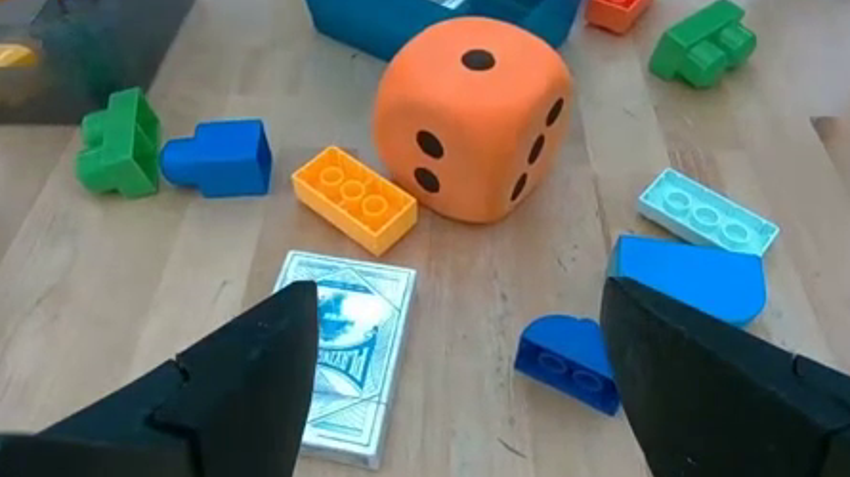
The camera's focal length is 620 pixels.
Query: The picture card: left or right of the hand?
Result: For the picture card, it's left.
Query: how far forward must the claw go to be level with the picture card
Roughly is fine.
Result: 6 inches ahead.
